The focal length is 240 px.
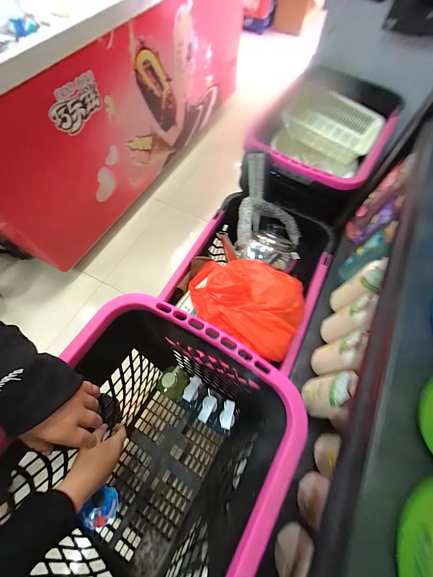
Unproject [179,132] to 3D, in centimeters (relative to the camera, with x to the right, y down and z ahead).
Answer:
(-21.3, -88.6, 137.0)

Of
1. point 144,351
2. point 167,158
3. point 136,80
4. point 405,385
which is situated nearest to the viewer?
point 405,385

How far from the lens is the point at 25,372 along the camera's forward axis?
10.40 inches

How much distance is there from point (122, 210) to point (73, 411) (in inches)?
47.41

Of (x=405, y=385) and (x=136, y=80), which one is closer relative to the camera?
(x=405, y=385)

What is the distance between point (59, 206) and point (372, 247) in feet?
3.627

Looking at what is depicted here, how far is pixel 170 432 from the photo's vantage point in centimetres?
72.6

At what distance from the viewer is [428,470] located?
0.666 ft

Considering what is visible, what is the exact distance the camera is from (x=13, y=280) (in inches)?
46.35

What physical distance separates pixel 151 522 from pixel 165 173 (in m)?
1.549

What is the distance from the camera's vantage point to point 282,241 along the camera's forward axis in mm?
702

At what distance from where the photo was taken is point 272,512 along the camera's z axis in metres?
0.310

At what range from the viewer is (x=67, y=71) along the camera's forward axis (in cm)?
74.3

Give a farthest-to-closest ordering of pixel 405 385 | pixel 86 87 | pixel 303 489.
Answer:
pixel 86 87
pixel 303 489
pixel 405 385

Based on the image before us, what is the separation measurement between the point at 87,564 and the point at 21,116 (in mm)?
1185

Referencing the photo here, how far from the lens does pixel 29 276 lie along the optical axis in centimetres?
119.5

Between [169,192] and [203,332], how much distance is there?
1356 millimetres

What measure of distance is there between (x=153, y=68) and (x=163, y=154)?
38.8cm

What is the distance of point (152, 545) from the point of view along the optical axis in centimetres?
60.6

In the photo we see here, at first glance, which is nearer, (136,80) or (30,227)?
(30,227)

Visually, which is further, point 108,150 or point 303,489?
point 108,150

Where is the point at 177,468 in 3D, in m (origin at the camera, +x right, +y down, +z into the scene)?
(-0.111, 0.511, 0.684)

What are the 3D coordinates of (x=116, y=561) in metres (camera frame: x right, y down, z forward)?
(-0.243, 0.666, 0.588)
